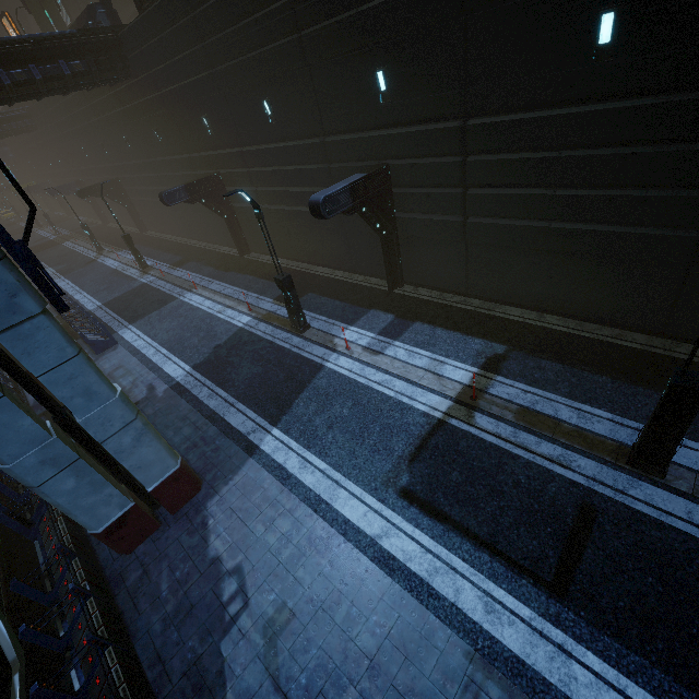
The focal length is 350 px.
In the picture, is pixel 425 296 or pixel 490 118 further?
pixel 425 296

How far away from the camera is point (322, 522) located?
25.9 ft

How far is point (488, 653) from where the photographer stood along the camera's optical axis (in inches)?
222

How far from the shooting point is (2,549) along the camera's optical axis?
1034 cm

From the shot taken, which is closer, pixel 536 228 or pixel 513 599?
pixel 513 599

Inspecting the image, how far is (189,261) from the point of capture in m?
24.2

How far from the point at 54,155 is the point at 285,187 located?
138 feet

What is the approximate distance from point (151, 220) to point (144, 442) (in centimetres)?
3169

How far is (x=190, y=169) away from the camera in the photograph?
22.1 m

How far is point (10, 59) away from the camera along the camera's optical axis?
16219 millimetres

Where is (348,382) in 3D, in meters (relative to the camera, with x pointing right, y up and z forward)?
(-0.02, -1.08, 11.29)

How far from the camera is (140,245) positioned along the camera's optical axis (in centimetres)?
3048

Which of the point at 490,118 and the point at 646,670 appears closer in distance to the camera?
the point at 646,670

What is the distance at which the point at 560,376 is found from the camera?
970 cm

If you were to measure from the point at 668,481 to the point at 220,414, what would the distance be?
1153cm

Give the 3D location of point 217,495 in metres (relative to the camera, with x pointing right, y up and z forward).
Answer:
(-3.40, -3.76, 9.02)

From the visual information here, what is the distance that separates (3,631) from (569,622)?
10194 mm

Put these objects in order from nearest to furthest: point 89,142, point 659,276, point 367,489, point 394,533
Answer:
point 394,533
point 367,489
point 659,276
point 89,142

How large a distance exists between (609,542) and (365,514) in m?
4.67

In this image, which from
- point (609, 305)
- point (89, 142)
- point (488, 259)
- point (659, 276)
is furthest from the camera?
point (89, 142)

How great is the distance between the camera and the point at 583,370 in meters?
9.69

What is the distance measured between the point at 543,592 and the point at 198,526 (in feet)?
24.3

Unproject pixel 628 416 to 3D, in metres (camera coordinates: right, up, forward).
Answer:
(6.66, -1.60, 8.34)
